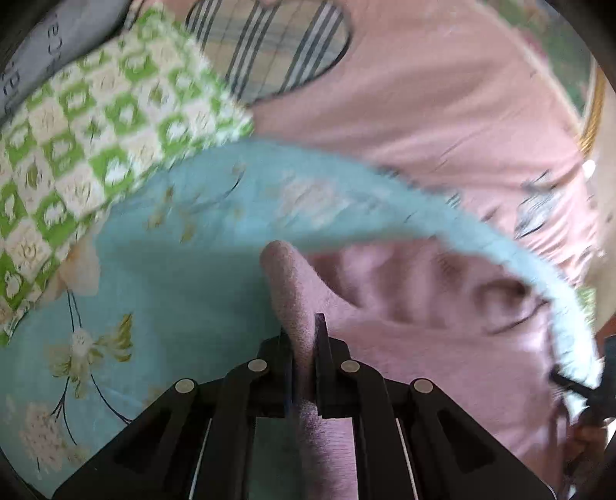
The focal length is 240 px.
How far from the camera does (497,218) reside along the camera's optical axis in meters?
0.341

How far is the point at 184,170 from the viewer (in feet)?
0.661

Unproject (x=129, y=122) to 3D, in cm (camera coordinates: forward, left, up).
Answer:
(15.1, 16.2, 12.8)

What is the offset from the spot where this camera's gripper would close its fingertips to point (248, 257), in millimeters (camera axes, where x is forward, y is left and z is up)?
(49, 41, 36)

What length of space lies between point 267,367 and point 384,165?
30.5 cm

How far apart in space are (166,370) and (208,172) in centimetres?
17.8

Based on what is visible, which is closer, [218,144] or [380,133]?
[218,144]

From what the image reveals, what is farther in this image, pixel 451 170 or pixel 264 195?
pixel 451 170

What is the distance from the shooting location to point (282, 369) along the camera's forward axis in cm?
7.6

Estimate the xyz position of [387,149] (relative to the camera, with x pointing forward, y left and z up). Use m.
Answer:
(0.279, -0.112, 0.147)

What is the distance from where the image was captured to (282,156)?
0.836 feet

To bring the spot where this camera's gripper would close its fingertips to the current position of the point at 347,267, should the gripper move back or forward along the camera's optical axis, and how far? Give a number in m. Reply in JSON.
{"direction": "forward", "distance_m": 0.040}

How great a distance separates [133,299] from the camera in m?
0.136

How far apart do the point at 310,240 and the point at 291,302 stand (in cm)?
10.8

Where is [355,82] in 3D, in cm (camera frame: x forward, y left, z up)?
(21.7, -6.2, 20.8)

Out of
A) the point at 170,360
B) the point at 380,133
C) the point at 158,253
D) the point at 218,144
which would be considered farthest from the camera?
the point at 380,133

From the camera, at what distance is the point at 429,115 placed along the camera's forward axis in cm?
23.2

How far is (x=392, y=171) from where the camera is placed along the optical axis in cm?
30.5

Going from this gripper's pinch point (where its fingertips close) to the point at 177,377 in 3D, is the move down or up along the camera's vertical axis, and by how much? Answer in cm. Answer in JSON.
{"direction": "down", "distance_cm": 3.9}

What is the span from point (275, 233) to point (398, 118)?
0.218 m

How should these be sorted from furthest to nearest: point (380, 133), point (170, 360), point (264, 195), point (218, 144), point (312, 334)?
1. point (380, 133)
2. point (218, 144)
3. point (264, 195)
4. point (170, 360)
5. point (312, 334)

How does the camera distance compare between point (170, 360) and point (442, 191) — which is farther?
point (442, 191)

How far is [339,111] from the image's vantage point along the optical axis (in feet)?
0.818

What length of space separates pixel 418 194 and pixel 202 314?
12.14 inches

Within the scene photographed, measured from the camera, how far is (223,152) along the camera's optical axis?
0.760 feet

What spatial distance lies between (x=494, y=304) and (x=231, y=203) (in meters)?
0.290

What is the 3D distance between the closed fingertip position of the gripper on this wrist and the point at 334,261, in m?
0.058
